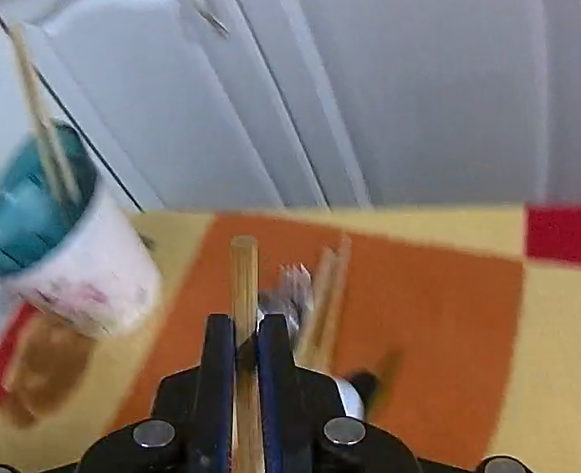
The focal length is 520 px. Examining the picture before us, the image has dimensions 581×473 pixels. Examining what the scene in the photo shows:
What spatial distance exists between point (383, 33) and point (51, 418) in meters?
0.520

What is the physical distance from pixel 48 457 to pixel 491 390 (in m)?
0.318

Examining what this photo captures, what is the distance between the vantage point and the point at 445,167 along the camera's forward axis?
70.0 cm

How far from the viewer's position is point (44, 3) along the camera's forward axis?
0.663 m

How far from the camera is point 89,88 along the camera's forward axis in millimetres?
806

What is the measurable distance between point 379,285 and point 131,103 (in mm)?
613

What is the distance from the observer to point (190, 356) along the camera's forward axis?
36.5 cm

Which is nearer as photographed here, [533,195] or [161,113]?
[533,195]

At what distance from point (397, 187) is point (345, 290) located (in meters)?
0.443

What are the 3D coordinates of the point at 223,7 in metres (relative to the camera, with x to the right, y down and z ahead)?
(-0.079, -0.282, 0.591)

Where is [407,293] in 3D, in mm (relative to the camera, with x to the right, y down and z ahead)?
(78, 38, 338)

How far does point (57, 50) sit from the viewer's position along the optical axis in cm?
74.8

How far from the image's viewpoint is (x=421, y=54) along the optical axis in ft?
1.849

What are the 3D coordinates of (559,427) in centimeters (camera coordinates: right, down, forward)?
(15.3, 10.8, 24.7)

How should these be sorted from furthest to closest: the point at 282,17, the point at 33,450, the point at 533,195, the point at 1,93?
the point at 1,93 > the point at 533,195 > the point at 282,17 > the point at 33,450

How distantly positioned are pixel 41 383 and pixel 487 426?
0.347 m

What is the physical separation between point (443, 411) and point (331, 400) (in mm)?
212

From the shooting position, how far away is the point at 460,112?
0.614 m

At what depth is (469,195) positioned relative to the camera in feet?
2.399

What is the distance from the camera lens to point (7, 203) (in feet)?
1.222

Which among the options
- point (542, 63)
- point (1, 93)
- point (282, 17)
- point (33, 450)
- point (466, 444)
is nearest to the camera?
point (466, 444)

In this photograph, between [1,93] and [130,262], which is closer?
[130,262]

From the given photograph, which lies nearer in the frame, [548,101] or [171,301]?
[171,301]
